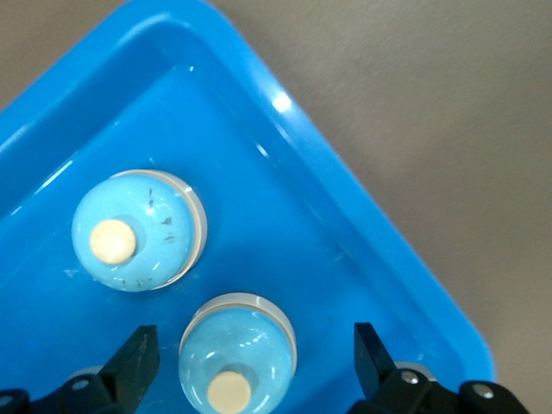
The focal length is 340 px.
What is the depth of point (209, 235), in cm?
18.8
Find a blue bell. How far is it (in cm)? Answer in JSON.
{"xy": [237, 359], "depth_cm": 15.7}
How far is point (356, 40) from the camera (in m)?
0.18
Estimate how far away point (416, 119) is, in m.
0.18
